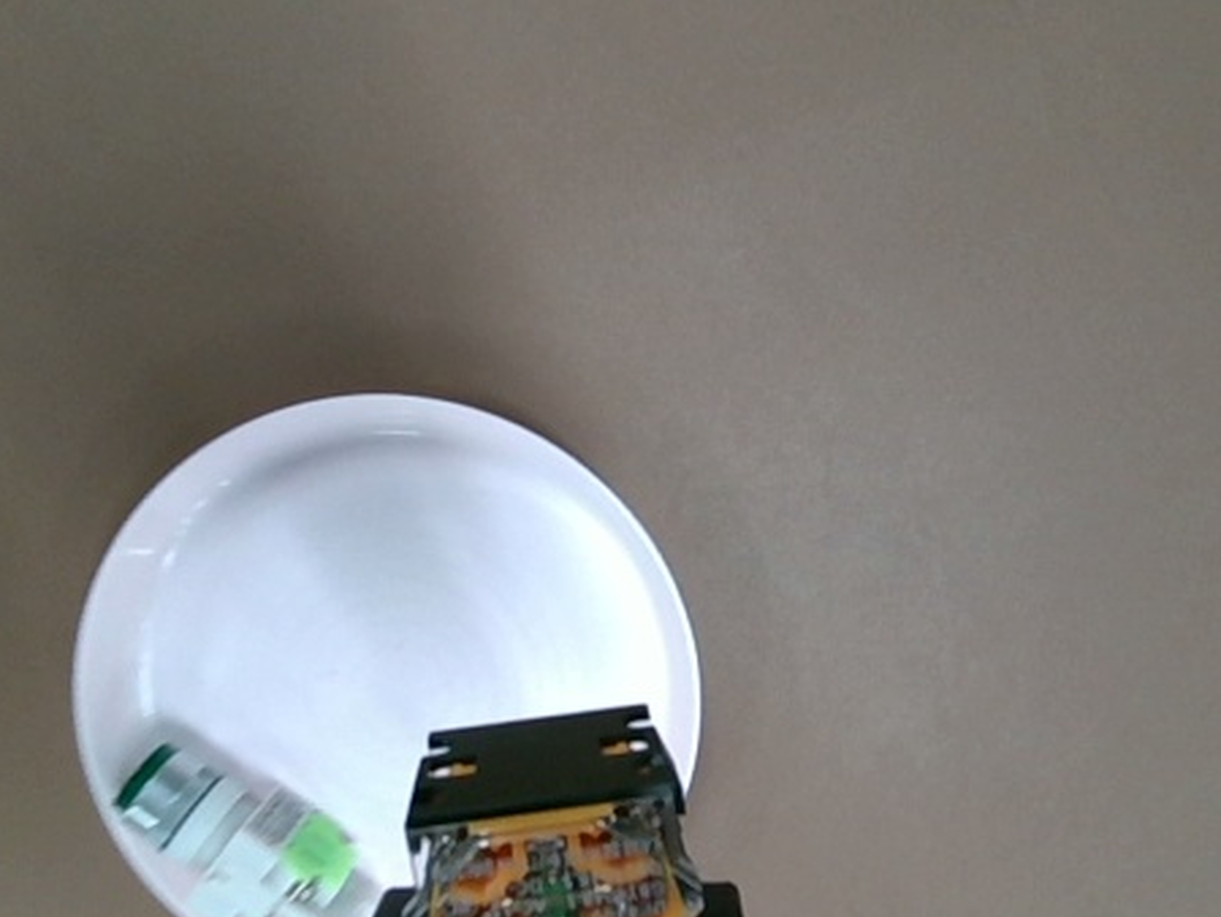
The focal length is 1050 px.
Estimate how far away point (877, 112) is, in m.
0.306
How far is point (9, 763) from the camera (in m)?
0.328
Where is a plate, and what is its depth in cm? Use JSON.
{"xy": [364, 573], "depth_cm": 32.0}
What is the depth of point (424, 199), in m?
0.307
